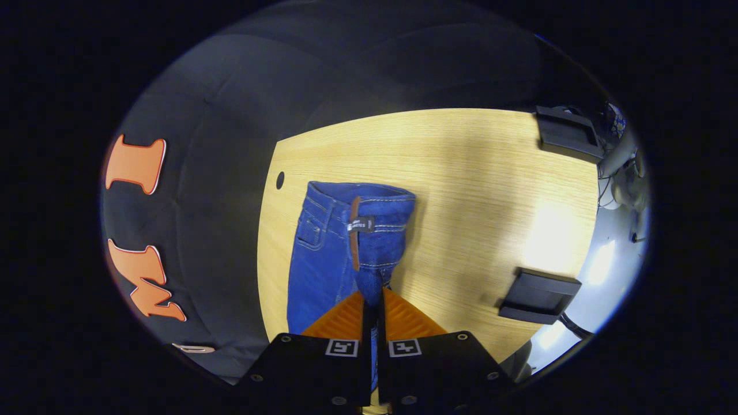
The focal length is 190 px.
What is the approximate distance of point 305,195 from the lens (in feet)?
1.20

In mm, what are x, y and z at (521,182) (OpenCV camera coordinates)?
(149, -33, 133)

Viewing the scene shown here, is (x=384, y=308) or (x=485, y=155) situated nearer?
(x=384, y=308)

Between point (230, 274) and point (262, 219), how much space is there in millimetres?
262

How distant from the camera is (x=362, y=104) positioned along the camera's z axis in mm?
570

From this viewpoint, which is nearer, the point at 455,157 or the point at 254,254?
the point at 455,157

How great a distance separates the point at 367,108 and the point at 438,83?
0.29m

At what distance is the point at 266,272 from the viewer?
51.0 cm

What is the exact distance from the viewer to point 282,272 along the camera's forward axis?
1.362ft

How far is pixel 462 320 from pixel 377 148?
10.86 inches

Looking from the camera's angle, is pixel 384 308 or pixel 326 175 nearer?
pixel 384 308

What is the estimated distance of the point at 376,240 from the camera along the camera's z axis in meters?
0.16

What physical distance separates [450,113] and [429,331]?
0.819ft

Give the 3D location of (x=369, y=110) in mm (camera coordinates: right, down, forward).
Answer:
(-1, -438, 599)

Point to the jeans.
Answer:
[346, 242]

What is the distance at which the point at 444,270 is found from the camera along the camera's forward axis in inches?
6.95

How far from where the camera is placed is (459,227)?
0.17 m

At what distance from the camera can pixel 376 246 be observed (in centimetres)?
16.1
